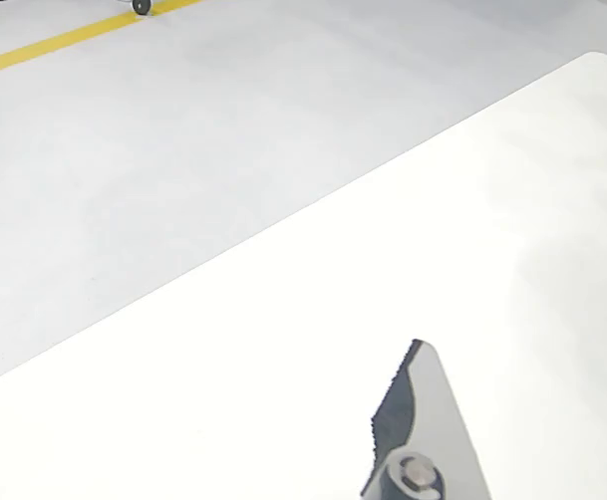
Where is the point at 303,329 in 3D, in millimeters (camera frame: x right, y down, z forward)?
(1, 55, 342)

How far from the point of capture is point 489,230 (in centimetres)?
45.6

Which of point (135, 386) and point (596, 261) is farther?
point (596, 261)

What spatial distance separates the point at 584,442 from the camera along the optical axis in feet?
1.127

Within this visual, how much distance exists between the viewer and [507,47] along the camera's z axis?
7.042 feet

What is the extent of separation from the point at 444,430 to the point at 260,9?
222.5 centimetres

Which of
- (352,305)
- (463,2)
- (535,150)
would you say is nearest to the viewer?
(352,305)

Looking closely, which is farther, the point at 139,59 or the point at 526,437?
the point at 139,59

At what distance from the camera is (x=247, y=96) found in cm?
164.1

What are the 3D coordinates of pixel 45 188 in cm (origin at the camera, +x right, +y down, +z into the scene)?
(-67.9, -17.9, 119.0)

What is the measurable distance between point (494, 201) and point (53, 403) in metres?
0.407

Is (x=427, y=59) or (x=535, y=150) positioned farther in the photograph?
(x=427, y=59)

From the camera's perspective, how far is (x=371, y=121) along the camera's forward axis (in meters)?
1.656

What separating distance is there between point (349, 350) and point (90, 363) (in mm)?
175

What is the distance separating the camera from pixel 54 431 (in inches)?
9.62

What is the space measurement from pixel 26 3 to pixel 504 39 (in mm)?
1907

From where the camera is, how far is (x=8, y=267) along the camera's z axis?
0.999 metres

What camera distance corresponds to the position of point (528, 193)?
1.649ft

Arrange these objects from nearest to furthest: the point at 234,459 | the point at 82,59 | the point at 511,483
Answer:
1. the point at 234,459
2. the point at 511,483
3. the point at 82,59

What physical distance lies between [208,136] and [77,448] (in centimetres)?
131.0

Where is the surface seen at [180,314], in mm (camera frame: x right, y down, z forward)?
(-82, 43, 323)

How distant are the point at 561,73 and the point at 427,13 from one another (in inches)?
69.04

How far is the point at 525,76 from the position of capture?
2.012 m
